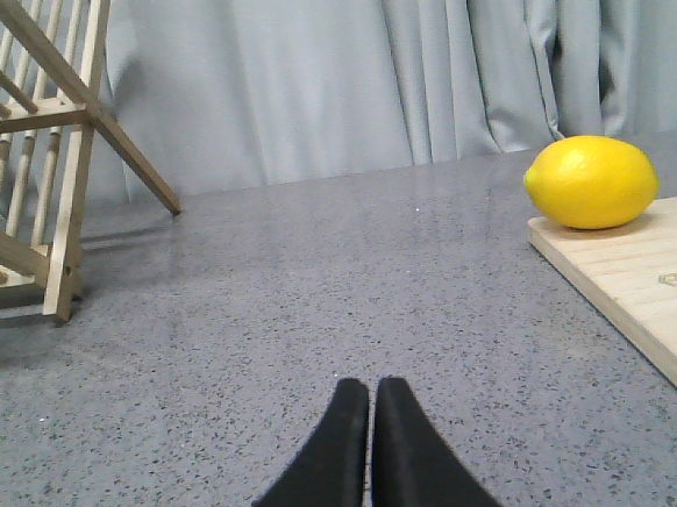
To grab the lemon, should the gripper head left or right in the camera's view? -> Right
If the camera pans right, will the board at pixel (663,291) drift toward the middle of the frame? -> Yes
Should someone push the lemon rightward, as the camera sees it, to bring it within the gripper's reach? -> No
